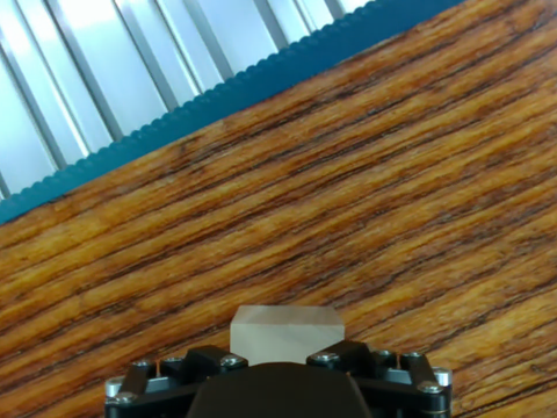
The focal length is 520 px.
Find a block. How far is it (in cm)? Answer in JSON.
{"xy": [277, 332], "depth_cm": 25.1}
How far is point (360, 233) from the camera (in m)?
0.325
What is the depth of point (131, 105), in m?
0.327
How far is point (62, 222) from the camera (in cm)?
32.5
